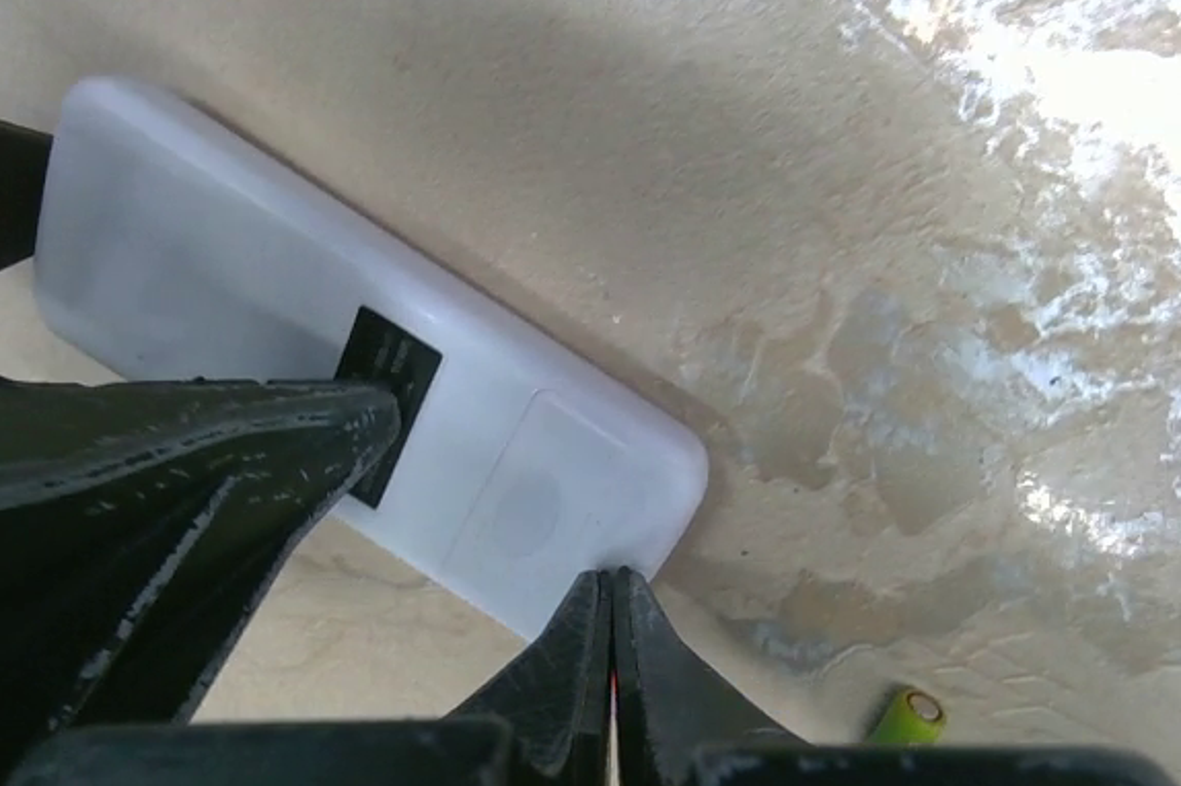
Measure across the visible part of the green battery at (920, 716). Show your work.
Actual span ≈ 1.2 cm
Opposite edges: (883, 716), (945, 716)
Apparent span = 945 − 883 = 62 px
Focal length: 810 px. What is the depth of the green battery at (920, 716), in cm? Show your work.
Distance from the camera = focal length × actual span / apparent span = 810 × 1.2 / 62 = 15.7 cm
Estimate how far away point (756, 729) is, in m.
0.083
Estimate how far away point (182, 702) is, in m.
0.115
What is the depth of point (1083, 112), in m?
0.116
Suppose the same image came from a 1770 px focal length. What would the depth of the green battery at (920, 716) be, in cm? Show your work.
Distance from the camera = focal length × actual span / apparent span = 1770 × 1.2 / 62 = 34.3 cm
